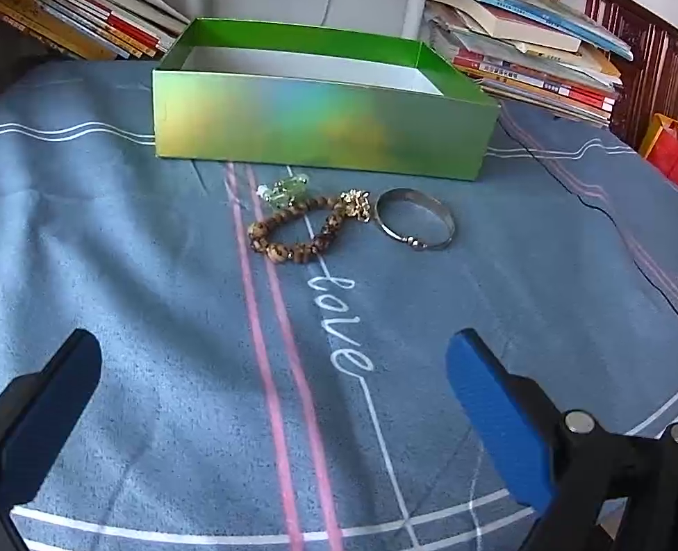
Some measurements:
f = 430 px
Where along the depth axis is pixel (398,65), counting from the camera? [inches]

18.5in

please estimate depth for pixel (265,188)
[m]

0.289m

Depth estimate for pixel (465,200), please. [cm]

33.7cm

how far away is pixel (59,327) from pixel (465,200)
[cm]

30.1cm

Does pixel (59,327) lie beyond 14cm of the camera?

yes

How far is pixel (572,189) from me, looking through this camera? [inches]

15.8in

